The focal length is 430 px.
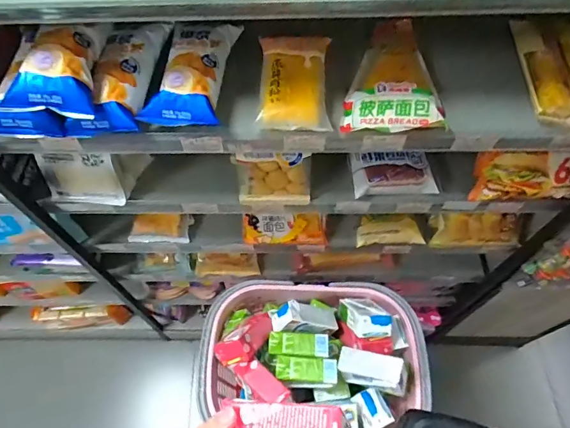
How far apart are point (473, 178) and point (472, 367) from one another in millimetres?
925

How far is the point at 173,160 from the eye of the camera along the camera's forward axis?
31.26 inches

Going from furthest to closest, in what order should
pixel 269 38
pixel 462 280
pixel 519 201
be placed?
pixel 462 280 → pixel 519 201 → pixel 269 38

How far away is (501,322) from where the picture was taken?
4.096ft

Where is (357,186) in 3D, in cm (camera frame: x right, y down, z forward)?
(11.9, -4.5, 71.1)

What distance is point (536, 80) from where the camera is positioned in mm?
604

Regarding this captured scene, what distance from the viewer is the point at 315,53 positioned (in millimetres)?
598

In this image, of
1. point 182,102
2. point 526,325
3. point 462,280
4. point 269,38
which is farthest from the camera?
point 526,325

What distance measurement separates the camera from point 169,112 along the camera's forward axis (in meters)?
0.56

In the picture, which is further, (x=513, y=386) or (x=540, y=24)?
(x=513, y=386)

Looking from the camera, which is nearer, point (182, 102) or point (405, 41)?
point (182, 102)

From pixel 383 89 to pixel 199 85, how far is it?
24.8cm

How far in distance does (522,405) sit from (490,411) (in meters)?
0.14

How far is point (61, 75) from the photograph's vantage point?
50.7 centimetres

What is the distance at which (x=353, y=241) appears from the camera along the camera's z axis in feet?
2.77

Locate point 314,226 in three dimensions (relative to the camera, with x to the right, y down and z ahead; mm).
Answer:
(59, 25, 863)

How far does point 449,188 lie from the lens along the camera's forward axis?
2.534ft

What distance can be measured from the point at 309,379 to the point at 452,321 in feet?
2.40

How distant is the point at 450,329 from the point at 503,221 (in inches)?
24.56

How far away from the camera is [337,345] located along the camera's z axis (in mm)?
822

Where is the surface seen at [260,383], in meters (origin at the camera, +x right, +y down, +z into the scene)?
(-0.041, 0.287, 0.723)

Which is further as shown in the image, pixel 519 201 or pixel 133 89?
pixel 519 201

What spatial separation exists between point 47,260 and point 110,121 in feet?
1.79
